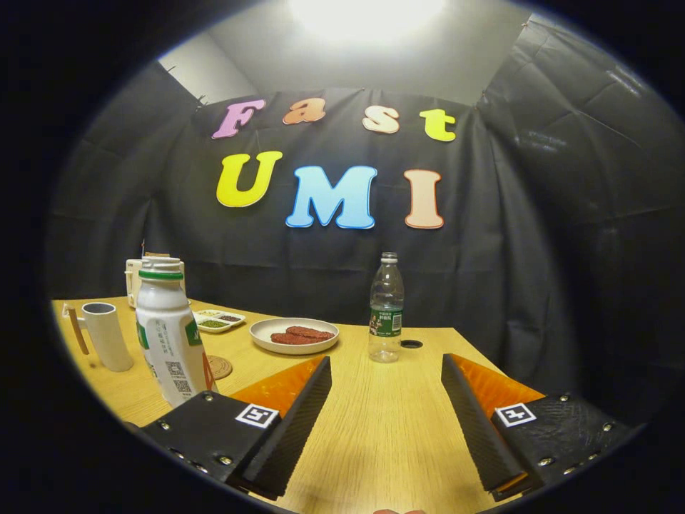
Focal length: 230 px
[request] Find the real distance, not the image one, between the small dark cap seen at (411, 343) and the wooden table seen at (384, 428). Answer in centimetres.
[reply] 34.1
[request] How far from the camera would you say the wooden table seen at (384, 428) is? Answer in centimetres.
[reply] 18.5
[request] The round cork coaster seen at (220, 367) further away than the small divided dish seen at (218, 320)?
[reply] No
